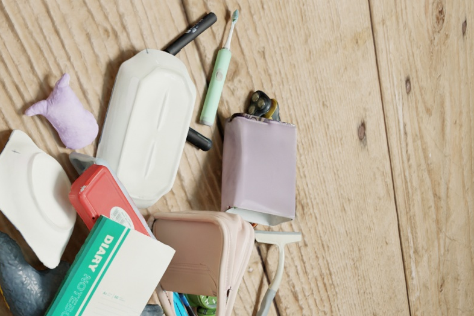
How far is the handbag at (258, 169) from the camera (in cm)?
107.8
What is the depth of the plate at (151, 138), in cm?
91.1
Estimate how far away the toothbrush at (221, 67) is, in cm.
103.4
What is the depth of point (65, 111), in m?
0.79
